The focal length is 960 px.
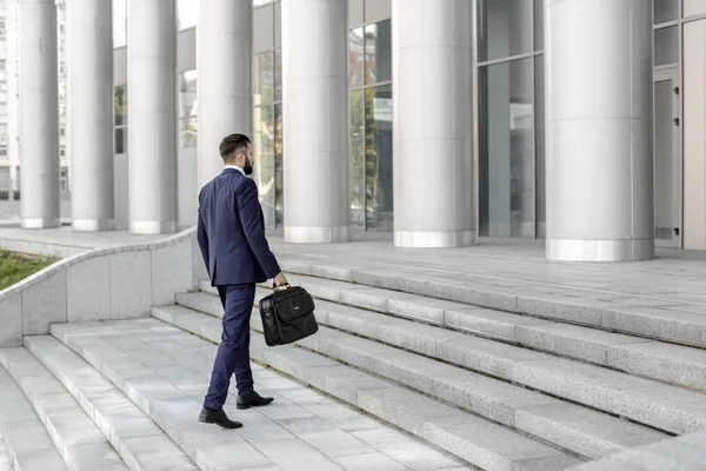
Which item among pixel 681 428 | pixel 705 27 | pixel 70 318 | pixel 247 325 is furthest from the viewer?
pixel 705 27

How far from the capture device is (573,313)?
7781 millimetres

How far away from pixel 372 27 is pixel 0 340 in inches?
634

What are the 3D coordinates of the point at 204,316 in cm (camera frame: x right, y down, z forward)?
(-195, 105, 1255)

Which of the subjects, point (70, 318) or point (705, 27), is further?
point (705, 27)

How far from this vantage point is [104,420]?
7.79 meters

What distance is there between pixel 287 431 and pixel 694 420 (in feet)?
9.20

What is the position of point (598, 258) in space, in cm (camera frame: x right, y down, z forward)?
(324, 30, 1269)

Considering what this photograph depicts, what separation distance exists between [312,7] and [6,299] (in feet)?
29.6

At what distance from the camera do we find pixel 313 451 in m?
6.18

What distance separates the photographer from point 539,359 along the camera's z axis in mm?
6961

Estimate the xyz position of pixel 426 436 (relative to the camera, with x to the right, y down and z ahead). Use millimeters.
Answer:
(480, 1309, 6262)

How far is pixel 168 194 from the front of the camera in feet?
88.5

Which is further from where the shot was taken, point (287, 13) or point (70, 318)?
point (287, 13)

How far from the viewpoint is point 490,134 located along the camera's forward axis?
22531 millimetres

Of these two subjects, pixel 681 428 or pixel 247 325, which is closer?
pixel 681 428

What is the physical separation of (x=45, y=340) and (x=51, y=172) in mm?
21839

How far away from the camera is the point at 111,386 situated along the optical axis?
9219 millimetres

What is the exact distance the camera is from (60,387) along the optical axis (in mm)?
9875

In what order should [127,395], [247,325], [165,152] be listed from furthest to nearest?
[165,152] > [127,395] > [247,325]

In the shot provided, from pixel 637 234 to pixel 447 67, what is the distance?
5.24 metres

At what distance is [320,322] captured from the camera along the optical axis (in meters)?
10.3

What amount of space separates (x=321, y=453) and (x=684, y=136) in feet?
41.7
